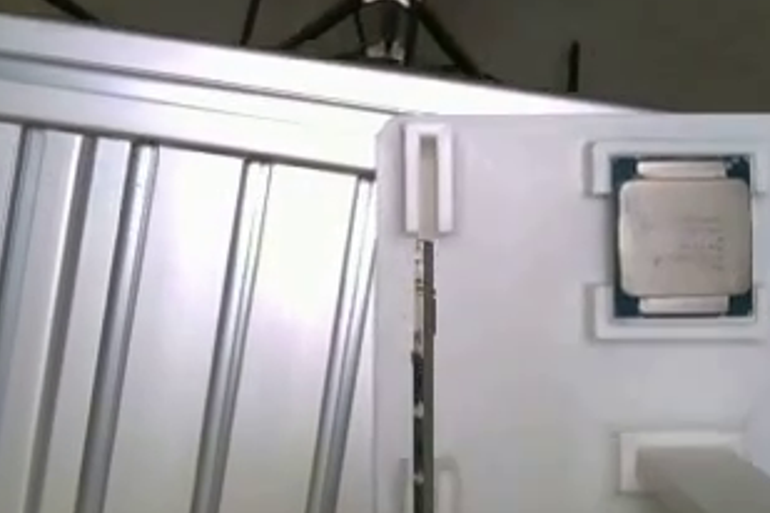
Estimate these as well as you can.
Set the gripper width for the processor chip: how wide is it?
The processor chip: about 0.043 meters.
